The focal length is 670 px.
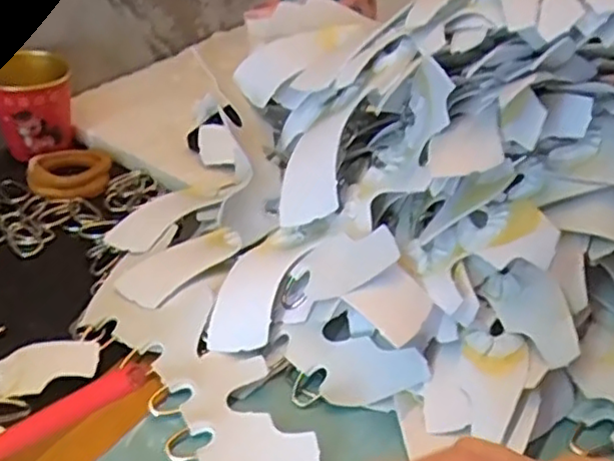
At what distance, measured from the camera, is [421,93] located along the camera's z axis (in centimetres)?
35.8

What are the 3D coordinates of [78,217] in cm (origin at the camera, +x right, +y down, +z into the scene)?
(-17.0, -0.9, 49.9)

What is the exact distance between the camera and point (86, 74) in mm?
633

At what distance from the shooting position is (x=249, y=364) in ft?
1.23

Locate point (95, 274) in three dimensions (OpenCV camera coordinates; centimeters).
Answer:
(-14.3, 2.9, 45.3)

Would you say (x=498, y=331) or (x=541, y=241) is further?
(x=498, y=331)

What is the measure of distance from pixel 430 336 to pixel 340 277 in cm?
5.8

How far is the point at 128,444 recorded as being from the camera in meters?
0.35

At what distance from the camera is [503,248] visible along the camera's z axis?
12.79 inches

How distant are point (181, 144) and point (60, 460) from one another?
28.7 centimetres

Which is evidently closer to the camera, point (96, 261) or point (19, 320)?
point (19, 320)

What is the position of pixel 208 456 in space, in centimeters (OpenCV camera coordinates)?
(-5.0, 11.4, 33.9)

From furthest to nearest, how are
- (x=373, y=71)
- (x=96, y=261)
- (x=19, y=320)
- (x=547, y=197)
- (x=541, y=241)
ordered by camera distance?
(x=96, y=261), (x=19, y=320), (x=373, y=71), (x=547, y=197), (x=541, y=241)

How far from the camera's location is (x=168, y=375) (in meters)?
0.38

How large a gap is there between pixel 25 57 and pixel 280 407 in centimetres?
36.3

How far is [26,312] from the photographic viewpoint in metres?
0.42

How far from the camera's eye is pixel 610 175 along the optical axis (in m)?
0.32

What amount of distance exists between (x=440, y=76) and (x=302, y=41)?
129 millimetres

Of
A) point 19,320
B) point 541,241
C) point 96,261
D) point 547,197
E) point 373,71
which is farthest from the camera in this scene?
point 96,261

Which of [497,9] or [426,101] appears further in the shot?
[426,101]

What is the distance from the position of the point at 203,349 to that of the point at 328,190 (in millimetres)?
117

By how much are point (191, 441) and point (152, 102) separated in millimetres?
387

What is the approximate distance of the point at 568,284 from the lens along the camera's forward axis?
13.20 inches
